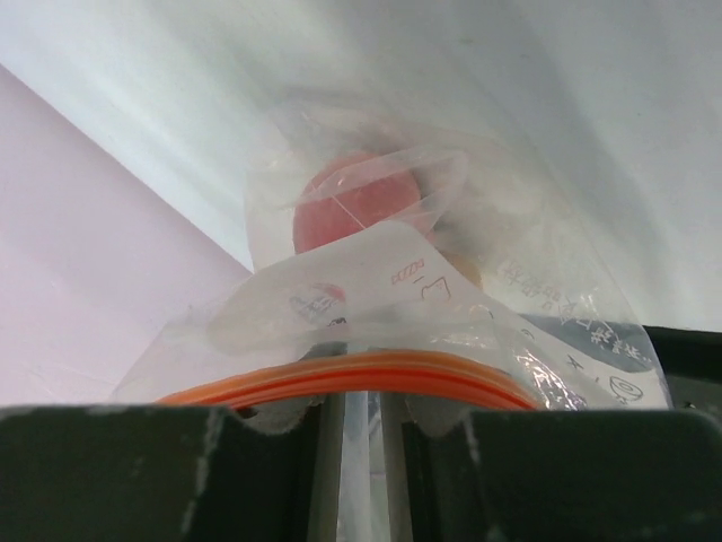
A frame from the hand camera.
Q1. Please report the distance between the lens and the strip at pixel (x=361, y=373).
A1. Close to 9.4 cm.

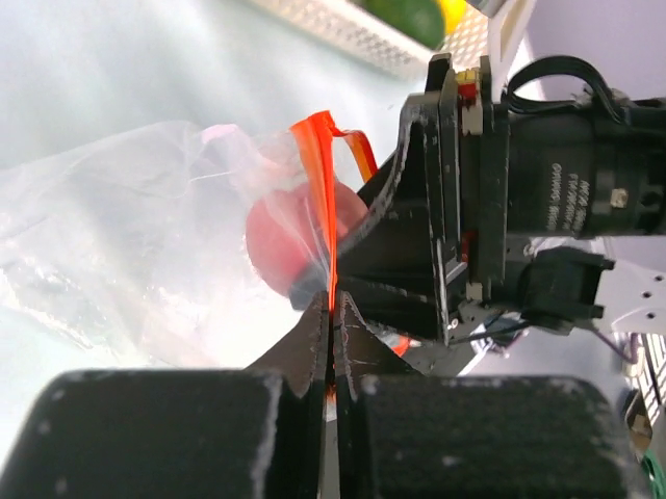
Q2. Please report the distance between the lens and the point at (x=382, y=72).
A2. Close to 42.7 cm.

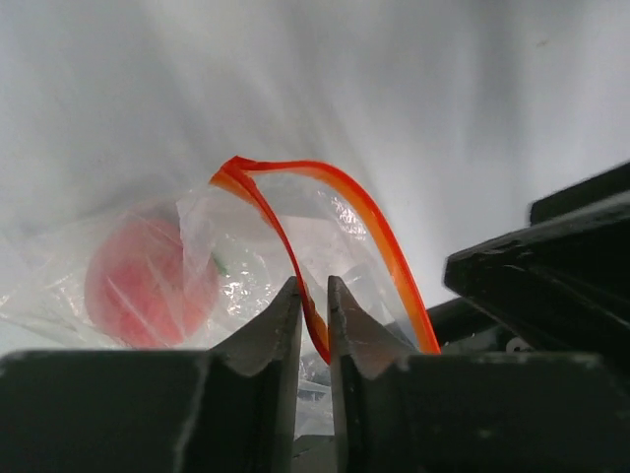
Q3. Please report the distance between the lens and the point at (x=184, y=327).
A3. Close to 26.5 cm.

